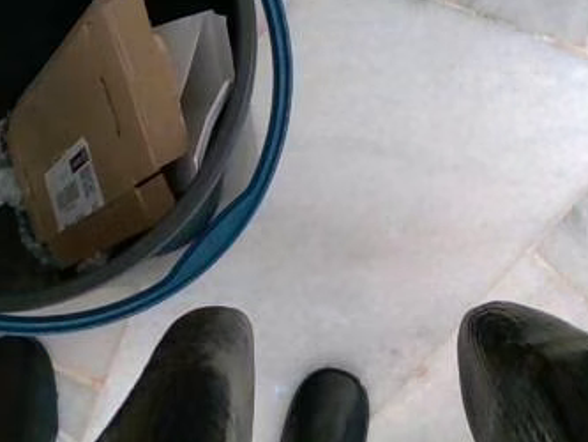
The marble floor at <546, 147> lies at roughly 0.637 m from the camera.
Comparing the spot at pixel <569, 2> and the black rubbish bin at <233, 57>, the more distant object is the spot at pixel <569, 2>.
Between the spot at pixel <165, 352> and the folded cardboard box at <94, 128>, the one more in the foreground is the spot at pixel <165, 352>.
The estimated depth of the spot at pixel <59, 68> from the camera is 0.474 m.
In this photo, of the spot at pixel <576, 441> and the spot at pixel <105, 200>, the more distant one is the spot at pixel <105, 200>.
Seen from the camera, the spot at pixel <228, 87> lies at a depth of 0.417 m.
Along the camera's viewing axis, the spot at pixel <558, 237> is 0.633 m out.
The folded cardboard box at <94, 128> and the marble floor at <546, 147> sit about 0.388 m from each other.
